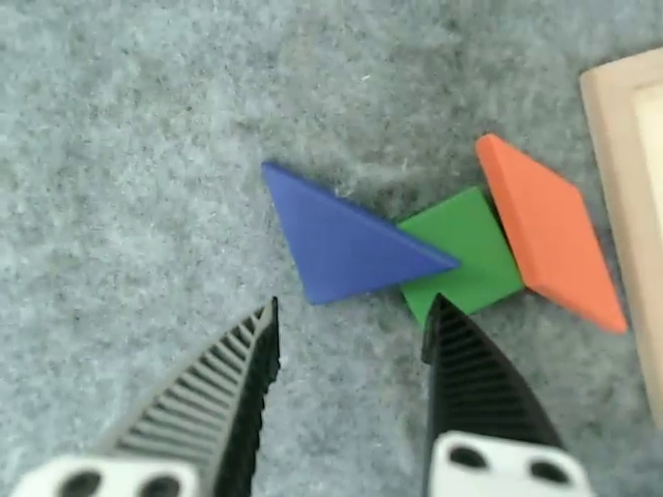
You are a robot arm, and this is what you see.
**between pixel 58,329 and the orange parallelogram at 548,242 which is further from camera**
Pixel 58,329.

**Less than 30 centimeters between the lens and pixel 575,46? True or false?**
True.

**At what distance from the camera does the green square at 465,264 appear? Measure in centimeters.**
Roughly 14.5 centimeters.

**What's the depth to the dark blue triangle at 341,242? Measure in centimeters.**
Roughly 14.1 centimeters.

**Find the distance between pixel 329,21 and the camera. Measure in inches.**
Roughly 6.0 inches.

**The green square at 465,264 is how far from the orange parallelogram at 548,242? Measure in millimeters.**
Roughly 24 millimeters.

